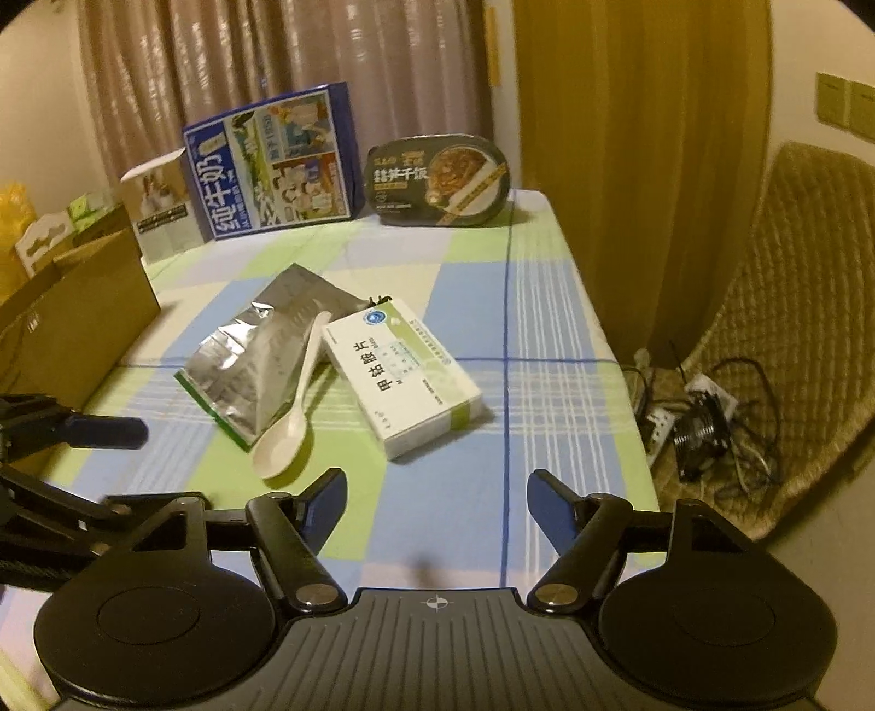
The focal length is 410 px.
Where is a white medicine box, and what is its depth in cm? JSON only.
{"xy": [405, 378], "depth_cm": 27.1}
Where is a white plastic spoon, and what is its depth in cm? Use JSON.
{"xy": [290, 416], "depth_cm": 29.2}
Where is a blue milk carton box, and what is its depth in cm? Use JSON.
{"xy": [274, 164], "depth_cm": 54.2}
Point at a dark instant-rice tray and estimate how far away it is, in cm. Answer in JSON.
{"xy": [438, 181], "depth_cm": 51.0}
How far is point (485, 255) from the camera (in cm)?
46.2
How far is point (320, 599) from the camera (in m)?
0.06
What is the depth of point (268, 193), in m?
0.58
